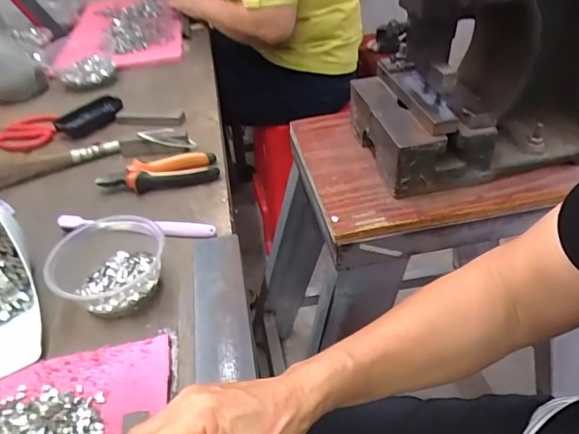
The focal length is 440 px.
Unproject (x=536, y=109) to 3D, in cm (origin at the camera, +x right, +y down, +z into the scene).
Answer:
(33.7, -14.7, 60.1)

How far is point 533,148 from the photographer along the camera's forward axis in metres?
0.590

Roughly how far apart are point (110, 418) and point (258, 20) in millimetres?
884

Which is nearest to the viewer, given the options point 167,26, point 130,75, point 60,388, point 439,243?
point 60,388

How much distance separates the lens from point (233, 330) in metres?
0.395

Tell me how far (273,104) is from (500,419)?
93.2 cm

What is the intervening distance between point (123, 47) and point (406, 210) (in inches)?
28.13

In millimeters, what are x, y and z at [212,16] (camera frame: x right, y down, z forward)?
(-184, -476, 1049)

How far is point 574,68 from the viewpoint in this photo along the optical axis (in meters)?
0.562

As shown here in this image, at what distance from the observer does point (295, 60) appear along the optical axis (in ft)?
3.681

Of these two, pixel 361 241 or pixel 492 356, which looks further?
pixel 361 241

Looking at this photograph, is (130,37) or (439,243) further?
(130,37)

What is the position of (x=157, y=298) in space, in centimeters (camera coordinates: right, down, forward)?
(-13.1, 8.1, 43.7)

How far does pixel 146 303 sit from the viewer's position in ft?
1.413

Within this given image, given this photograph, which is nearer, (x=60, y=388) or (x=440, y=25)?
(x=60, y=388)

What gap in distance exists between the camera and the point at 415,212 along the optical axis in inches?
21.82

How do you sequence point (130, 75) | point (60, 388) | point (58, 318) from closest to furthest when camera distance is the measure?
point (60, 388), point (58, 318), point (130, 75)

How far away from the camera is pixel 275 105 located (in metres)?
1.186

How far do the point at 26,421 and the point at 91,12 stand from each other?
1112mm

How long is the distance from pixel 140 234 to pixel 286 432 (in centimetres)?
26.7

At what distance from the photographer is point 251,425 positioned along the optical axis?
272mm

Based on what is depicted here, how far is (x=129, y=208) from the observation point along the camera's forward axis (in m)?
0.555

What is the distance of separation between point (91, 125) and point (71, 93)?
17.5 centimetres
